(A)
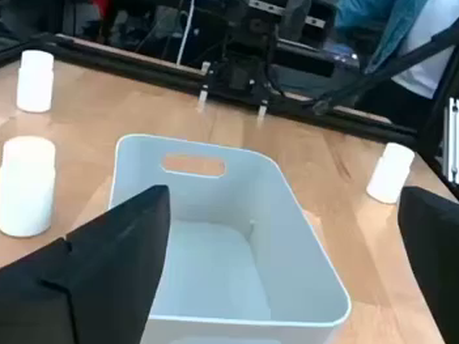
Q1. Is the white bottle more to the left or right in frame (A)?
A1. left

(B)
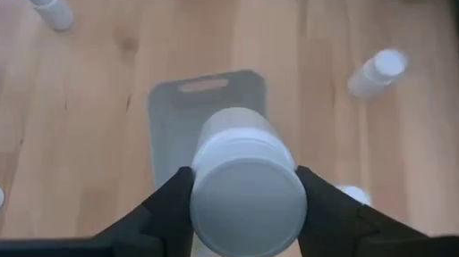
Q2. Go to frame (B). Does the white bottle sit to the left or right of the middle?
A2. right

